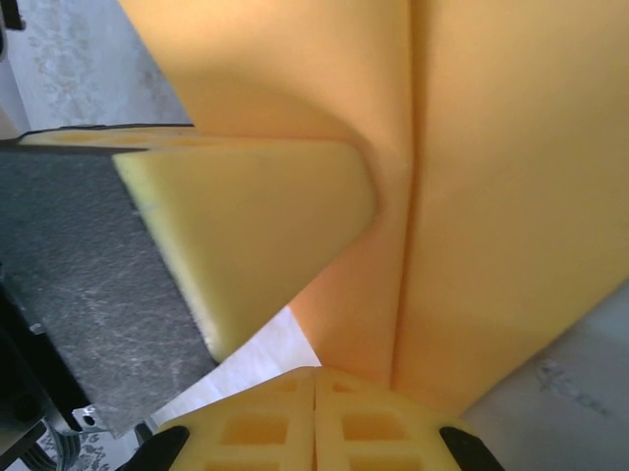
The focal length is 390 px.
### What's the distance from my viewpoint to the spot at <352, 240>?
Around 7.3 centimetres

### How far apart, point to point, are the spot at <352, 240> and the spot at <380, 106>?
Around 2.5 centimetres

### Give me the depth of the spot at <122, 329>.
Around 5.3 centimetres

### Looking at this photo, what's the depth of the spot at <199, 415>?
Around 6.7 centimetres

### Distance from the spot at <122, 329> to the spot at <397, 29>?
Around 6.2 centimetres

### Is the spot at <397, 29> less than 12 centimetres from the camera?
Yes

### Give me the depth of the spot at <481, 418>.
Around 7.6 centimetres

